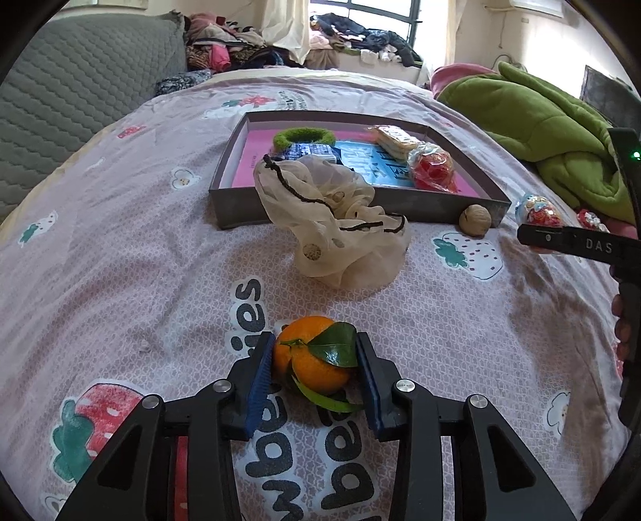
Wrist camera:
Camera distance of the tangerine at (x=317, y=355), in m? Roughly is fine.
About 0.09 m
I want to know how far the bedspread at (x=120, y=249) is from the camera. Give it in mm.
About 147 mm
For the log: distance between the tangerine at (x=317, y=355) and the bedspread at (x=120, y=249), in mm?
About 169 mm
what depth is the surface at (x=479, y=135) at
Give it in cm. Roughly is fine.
About 43 cm
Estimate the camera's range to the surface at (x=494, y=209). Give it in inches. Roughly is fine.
About 8 in
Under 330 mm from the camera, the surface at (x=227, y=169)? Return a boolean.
True
